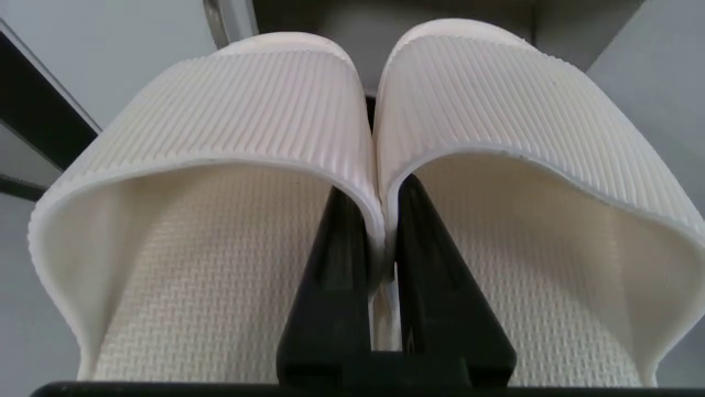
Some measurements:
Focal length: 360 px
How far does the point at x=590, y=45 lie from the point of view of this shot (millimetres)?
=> 469
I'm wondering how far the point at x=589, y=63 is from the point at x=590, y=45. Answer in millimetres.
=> 27
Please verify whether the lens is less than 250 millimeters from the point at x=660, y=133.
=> No
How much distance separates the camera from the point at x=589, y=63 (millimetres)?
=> 488
